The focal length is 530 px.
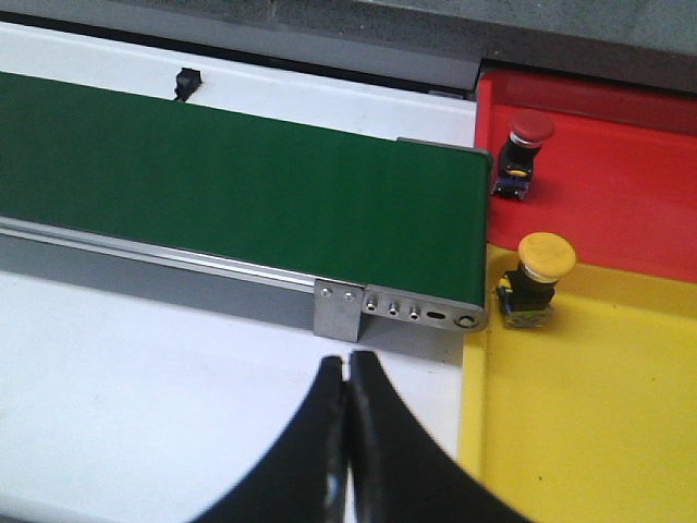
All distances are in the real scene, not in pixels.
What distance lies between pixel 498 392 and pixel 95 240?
0.295 metres

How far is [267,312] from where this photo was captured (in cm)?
41.2

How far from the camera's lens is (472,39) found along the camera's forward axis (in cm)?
53.7

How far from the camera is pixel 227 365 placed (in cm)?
38.1

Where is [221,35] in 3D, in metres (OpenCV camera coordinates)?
(-0.139, -0.240, 0.608)

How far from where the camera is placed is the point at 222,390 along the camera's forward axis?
36.9 cm

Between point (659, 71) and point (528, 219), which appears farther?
point (659, 71)

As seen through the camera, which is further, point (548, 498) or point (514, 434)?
point (514, 434)

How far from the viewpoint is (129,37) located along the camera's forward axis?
63.6 cm

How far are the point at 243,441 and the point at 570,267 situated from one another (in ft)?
0.793

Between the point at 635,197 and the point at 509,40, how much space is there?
193 mm

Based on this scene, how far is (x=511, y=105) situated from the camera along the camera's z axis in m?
0.588

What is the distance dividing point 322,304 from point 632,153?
15.05 inches

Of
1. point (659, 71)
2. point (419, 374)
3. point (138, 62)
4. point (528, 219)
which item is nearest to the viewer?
point (419, 374)

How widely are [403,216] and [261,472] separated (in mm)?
325

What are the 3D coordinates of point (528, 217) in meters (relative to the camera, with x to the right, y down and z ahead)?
(0.166, -0.028, 0.486)

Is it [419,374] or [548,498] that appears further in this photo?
[419,374]

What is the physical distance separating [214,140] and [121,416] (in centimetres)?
21.4

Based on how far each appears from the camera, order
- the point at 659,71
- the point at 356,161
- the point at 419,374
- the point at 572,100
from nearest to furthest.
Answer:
1. the point at 419,374
2. the point at 356,161
3. the point at 659,71
4. the point at 572,100

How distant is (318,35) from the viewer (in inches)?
22.83

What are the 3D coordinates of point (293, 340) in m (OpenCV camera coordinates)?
(-0.038, 0.068, 0.398)

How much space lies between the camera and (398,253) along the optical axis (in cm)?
36.6

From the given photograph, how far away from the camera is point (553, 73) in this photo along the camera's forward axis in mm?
565
